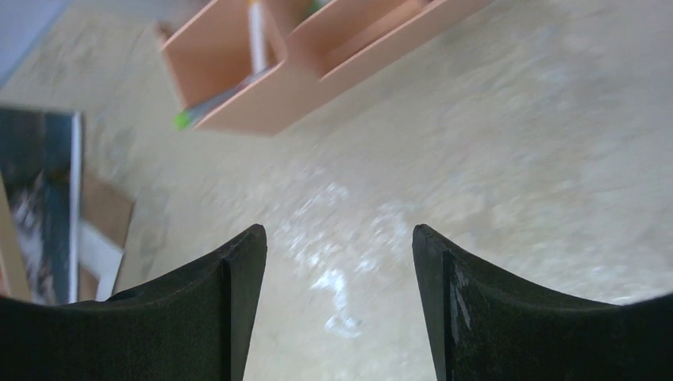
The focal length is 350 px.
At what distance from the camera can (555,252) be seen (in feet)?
0.75

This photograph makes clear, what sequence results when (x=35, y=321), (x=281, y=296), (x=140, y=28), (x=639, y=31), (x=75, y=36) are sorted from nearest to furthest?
(x=35, y=321), (x=639, y=31), (x=281, y=296), (x=140, y=28), (x=75, y=36)

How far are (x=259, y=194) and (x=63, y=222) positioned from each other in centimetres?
31.0

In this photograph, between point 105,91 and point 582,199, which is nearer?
point 582,199

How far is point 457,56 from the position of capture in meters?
0.24

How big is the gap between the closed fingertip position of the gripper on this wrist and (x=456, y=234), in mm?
136

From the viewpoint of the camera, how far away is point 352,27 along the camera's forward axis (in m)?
0.25

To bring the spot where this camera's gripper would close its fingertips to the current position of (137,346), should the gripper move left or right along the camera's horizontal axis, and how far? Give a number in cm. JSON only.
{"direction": "left", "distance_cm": 3.2}

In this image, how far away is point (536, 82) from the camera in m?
0.23

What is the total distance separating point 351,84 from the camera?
0.27 meters

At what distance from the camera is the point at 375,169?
27.4cm

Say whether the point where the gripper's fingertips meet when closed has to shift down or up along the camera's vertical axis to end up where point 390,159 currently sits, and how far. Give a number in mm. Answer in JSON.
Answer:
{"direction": "up", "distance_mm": 44}

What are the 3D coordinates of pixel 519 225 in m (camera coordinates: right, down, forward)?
(0.122, 0.020, 0.237)

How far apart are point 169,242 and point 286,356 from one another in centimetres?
17.5

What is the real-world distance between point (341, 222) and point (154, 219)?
224 mm

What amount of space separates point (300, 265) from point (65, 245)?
0.35 meters

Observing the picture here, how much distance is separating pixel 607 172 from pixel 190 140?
351mm

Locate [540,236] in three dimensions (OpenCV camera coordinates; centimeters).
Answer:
(13.5, 2.7, 23.3)

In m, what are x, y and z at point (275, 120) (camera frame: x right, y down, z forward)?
(-0.054, -0.061, 0.276)

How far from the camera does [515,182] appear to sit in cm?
23.6

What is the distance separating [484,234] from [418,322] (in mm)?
86

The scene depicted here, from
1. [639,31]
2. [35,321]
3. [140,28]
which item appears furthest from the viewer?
[140,28]

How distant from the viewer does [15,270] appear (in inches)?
13.16

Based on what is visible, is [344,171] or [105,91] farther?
[105,91]

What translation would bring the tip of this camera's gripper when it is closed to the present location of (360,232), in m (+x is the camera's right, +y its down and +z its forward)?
(0.016, 0.015, 0.134)

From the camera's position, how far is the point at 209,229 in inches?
13.66
